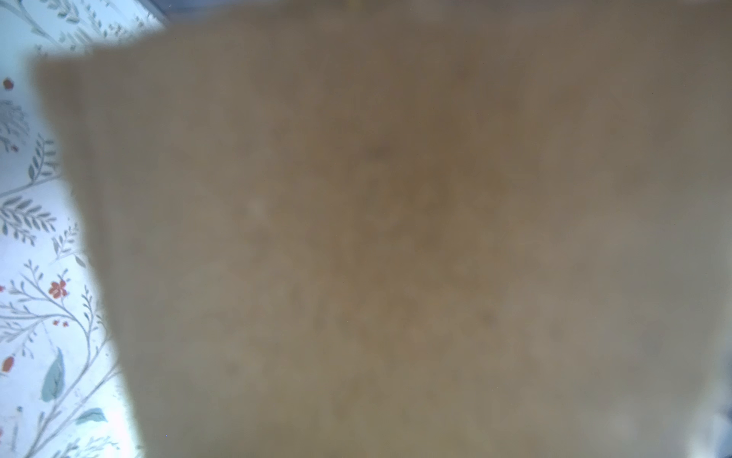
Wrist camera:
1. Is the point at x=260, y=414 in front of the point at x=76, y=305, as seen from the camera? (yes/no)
Yes
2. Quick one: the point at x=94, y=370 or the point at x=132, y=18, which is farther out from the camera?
point at x=132, y=18
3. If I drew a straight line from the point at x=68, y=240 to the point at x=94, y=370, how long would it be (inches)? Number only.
4.0
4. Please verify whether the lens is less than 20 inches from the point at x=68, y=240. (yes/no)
Yes
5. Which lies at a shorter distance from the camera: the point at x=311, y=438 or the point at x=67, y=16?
point at x=311, y=438
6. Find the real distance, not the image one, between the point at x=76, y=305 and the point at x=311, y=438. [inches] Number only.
10.2
